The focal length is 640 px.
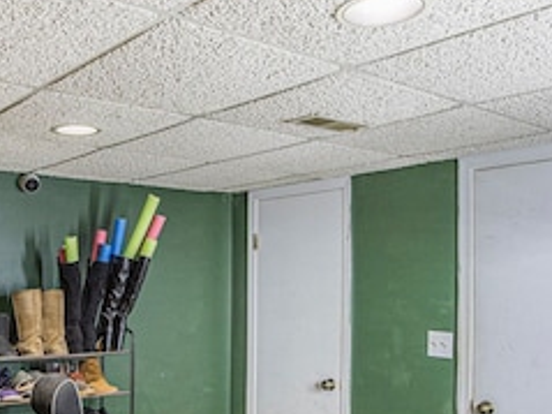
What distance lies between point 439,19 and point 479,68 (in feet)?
1.51

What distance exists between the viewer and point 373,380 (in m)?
3.81

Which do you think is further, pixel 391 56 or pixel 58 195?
pixel 58 195

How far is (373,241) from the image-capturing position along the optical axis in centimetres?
390

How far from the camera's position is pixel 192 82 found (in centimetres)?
205

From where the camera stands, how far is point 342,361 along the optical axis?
3.95 metres

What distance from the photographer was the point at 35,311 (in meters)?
3.16

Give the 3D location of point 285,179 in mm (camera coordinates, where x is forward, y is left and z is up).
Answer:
(4128, -14, 159)

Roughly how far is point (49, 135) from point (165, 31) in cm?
120

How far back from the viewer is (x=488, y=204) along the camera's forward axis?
352cm

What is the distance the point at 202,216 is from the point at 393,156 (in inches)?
58.3

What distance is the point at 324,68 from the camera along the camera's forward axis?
204cm

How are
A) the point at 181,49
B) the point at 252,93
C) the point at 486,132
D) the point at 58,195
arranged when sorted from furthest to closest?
the point at 58,195 → the point at 486,132 → the point at 252,93 → the point at 181,49

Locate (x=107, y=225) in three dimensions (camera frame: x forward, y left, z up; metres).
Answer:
(3.94, 1.07, -0.11)

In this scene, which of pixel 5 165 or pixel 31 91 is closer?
pixel 31 91

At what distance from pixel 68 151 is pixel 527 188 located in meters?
2.14

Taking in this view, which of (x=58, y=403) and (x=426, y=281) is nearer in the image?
(x=58, y=403)

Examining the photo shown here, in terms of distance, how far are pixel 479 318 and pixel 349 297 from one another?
725 mm

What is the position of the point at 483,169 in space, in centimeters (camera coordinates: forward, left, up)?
(355, -93, 16)

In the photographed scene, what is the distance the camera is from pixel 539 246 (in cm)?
337

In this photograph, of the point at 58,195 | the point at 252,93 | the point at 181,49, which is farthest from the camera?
the point at 58,195

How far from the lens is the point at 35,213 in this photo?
3.55 meters

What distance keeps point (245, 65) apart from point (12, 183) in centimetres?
207
